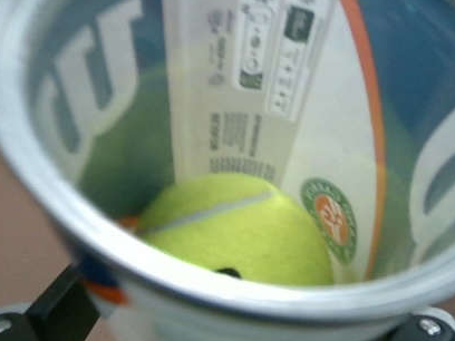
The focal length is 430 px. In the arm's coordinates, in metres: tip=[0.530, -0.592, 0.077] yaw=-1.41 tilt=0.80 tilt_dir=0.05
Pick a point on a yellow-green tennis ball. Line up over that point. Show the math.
Yellow-green tennis ball: at (236, 229)
Going straight down, the gripper lands at: (221, 332)
Error right in the image ≈ 0.003 m
Error up in the image ≈ 0.025 m
Image right, in the arm's axes = (cos(yaw), sin(yaw)) = (cos(-1.41), sin(-1.41)) = (0.160, -0.987)
Image up, in the arm's axes = (-sin(yaw), cos(yaw)) = (0.987, 0.160)
Move = error right × image right + error up × image up = 0.003 × (0.160, -0.987) + 0.025 × (0.987, 0.160) = (0.025, 0.001) m
Goal = tip + move = (0.530, -0.592) + (0.025, 0.001) = (0.555, -0.591) m
Distance to move = √(0.025² + 0.001²) = 0.025 m
Already lined up (within 0.02 m)? 0.025 ≥ 0.02, so no
